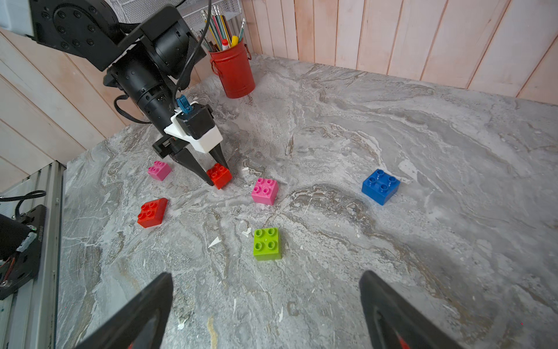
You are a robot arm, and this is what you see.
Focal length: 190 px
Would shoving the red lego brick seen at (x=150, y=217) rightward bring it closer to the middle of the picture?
Yes
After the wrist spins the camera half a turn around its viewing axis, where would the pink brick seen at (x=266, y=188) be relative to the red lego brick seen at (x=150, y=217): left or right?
Left
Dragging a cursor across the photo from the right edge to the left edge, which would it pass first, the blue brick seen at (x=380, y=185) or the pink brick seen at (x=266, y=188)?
The blue brick
